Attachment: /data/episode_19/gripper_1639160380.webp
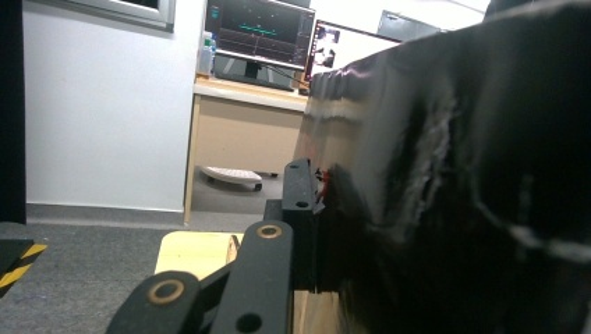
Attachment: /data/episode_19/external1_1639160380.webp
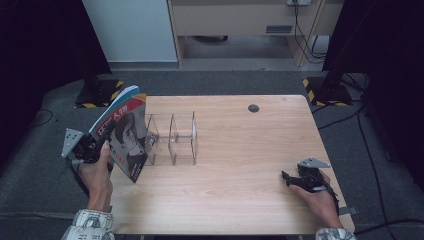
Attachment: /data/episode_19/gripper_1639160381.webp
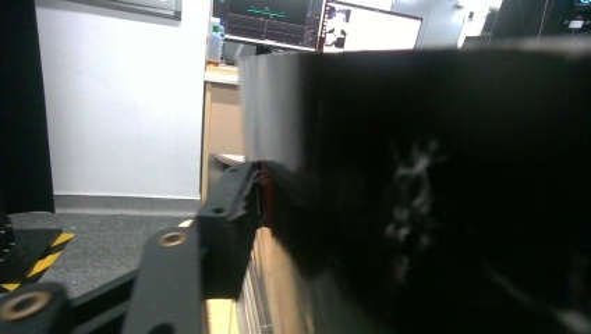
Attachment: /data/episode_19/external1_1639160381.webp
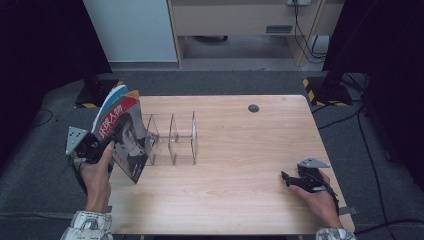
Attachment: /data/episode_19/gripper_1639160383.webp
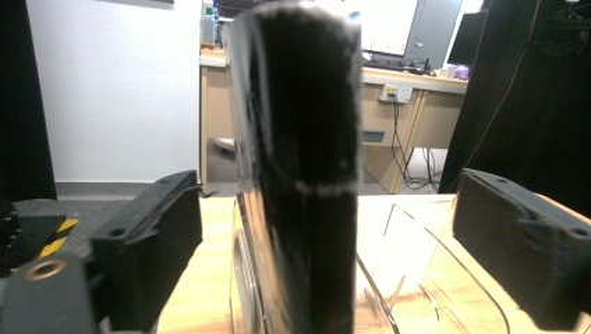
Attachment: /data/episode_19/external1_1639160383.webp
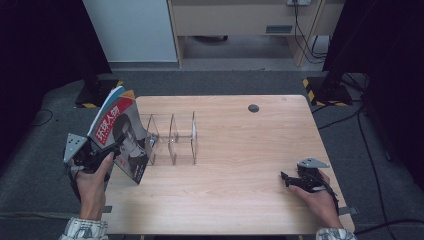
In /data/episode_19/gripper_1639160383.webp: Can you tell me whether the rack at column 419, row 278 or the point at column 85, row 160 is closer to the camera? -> the rack at column 419, row 278
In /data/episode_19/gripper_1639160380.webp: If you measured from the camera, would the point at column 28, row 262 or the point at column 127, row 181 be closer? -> the point at column 28, row 262
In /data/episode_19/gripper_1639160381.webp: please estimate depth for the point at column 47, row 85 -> 121.6 cm
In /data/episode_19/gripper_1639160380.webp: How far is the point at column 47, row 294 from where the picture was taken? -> 98.6 cm
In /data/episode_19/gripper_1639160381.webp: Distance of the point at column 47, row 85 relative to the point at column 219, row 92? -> 67.9 cm
